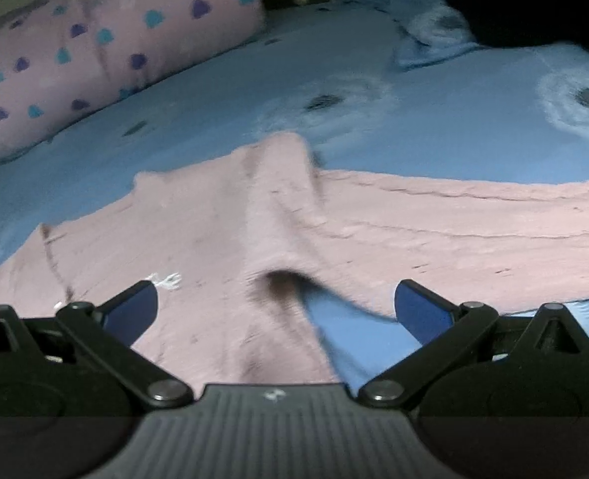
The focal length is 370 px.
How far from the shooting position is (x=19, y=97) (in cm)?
66.1

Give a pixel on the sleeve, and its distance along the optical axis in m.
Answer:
(495, 224), 0.221 m

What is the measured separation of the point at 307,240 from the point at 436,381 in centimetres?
18.8

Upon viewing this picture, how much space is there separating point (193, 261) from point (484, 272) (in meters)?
0.21

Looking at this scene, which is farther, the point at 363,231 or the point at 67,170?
the point at 67,170

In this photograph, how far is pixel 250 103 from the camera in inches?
19.47

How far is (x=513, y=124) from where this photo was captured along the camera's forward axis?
11.18 inches

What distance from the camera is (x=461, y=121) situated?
0.31 m

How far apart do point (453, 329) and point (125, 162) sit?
20.48 inches

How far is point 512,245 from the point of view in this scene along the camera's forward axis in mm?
205

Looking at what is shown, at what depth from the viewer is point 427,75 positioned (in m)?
0.39

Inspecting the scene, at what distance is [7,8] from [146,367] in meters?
1.63

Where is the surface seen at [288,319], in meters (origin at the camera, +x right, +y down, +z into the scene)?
(-0.003, 0.046, 0.212)

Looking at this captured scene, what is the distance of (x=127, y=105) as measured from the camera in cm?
72.7

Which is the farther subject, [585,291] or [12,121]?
[12,121]

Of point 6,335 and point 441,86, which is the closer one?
point 6,335

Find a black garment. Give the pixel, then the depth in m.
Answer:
(555, 11), 0.331 m

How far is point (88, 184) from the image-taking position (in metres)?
0.49

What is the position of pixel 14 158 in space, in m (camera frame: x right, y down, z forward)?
(-0.782, -0.202, 0.797)
